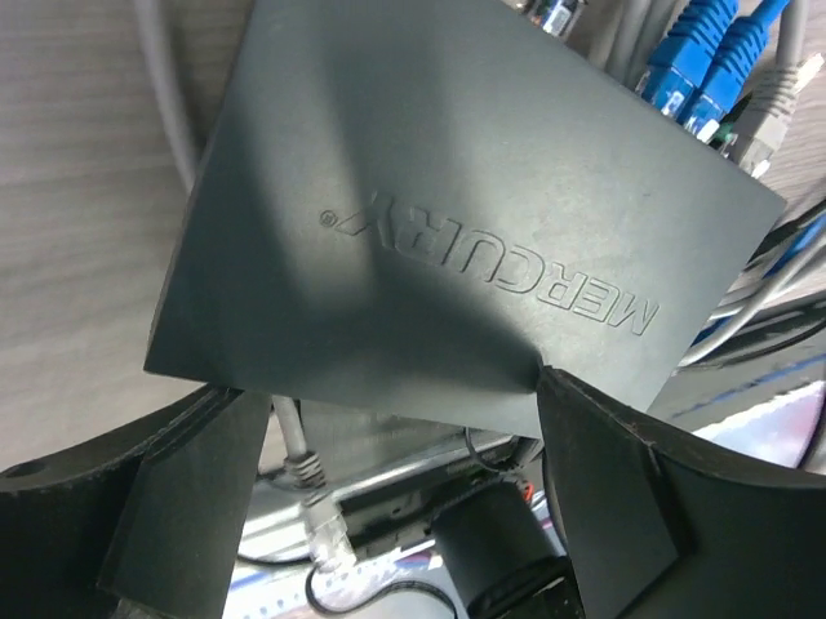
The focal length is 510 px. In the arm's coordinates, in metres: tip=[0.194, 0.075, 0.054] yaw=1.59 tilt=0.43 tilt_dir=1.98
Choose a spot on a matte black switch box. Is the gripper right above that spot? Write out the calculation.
Matte black switch box: at (436, 206)
Going straight down, the gripper lands at: (402, 374)
Error right in the picture: about 0.008 m
Error up in the picture: about 0.054 m
Picture right, in the arm's axes = (cos(yaw), sin(yaw)) = (cos(1.59), sin(1.59)) = (-0.019, 1.000)
Picture up, in the arm's axes = (-sin(yaw), cos(yaw)) = (-1.000, -0.019)
Move = error right * picture right + error up * picture up = 0.008 * (-0.019, 1.000) + 0.054 * (-1.000, -0.019) = (-0.054, 0.007) m
Goal = tip + move = (0.194, 0.075) + (-0.054, 0.007) = (0.140, 0.082) m
Distance to move = sqrt((-0.054)^2 + 0.007^2) = 0.054 m
Lined up (within 0.02 m)? 0.054 >= 0.02, so no
